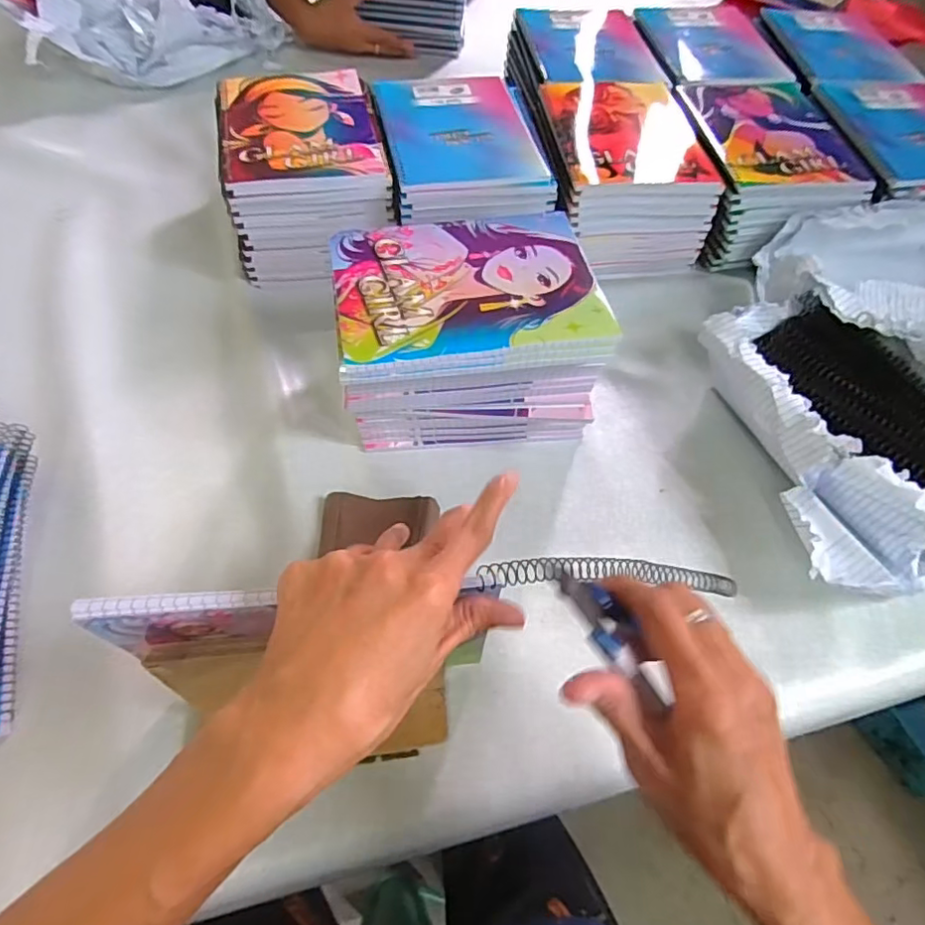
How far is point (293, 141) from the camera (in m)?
0.583
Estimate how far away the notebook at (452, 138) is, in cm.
61.1
